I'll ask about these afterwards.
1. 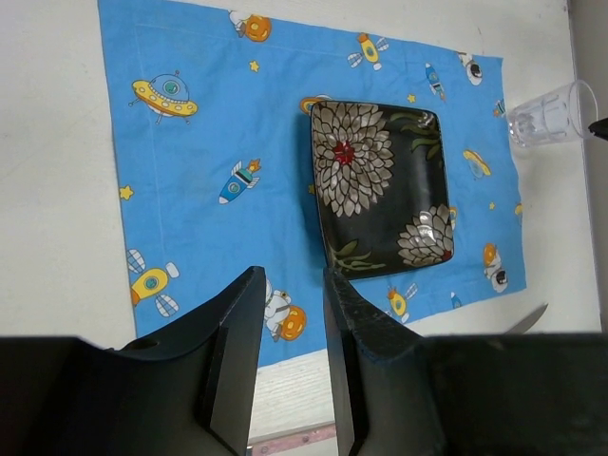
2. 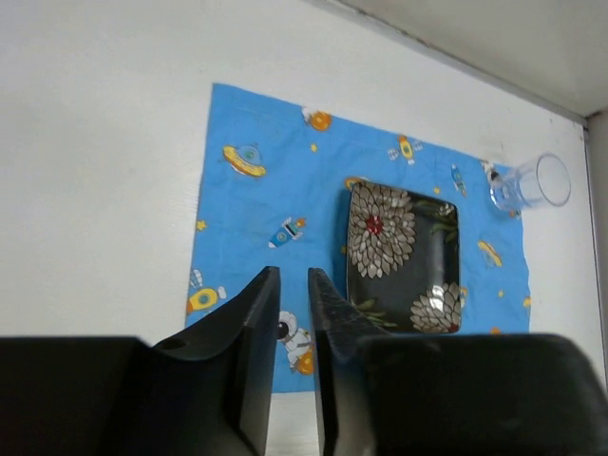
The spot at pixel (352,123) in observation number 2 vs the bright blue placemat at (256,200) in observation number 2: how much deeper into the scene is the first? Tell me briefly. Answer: Roughly 8.1 cm farther from the camera.
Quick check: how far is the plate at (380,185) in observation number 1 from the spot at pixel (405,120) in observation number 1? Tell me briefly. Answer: Around 8.8 cm, point to point.
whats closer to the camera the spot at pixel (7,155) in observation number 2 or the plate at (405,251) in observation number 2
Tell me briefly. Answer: The spot at pixel (7,155) in observation number 2 is closer to the camera.
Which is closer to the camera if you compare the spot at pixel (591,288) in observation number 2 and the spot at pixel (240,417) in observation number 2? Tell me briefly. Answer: It looks like the spot at pixel (240,417) in observation number 2 is nearer.
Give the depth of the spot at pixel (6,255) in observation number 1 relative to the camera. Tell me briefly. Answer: Close to 27.9 cm.
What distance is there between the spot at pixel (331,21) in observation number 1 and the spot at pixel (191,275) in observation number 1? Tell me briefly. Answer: roughly 32.8 cm
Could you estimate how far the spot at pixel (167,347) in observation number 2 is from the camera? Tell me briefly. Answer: The depth is 7.3 cm.
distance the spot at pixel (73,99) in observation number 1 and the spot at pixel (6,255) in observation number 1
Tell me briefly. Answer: It's about 13.5 cm.
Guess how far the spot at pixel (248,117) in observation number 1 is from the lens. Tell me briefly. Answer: Somewhere near 37.5 cm.
